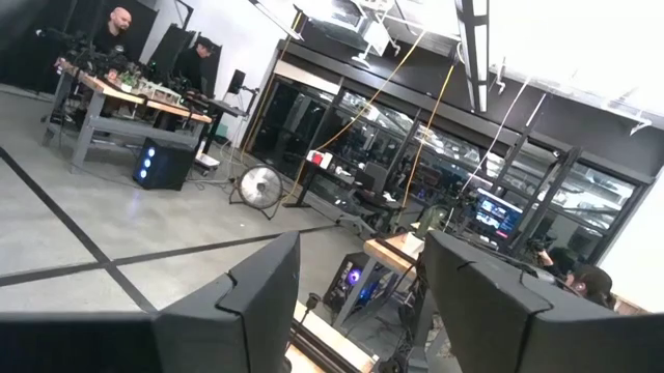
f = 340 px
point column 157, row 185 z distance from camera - 12.2 feet
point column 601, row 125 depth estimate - 13.3 feet
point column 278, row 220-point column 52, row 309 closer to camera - Point column 52, row 309
